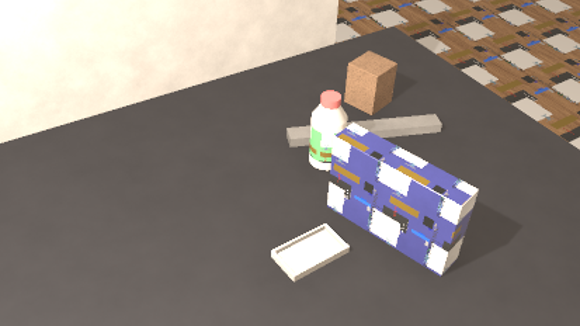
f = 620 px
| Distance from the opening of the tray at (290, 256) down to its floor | 0.8 centimeters |
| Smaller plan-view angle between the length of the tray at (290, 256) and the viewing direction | 53 degrees |
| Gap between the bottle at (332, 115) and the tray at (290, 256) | 12.8 centimeters |
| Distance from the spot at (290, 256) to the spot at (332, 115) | 22.3 centimeters |
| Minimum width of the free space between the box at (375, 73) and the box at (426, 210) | 21.0 centimeters |
